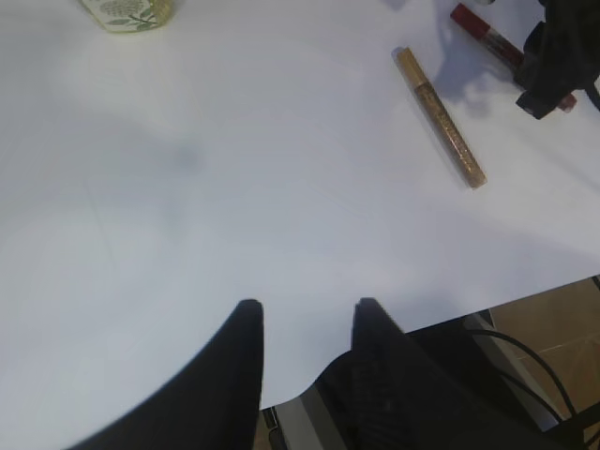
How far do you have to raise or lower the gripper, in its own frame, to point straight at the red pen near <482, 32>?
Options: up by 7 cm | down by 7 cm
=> up by 7 cm
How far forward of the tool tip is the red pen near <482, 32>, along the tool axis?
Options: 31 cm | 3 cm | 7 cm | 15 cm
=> 31 cm
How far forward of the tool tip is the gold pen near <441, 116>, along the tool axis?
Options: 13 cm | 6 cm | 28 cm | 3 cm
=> 28 cm
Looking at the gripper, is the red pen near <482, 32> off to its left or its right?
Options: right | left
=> right
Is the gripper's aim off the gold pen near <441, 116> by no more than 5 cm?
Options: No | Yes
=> No
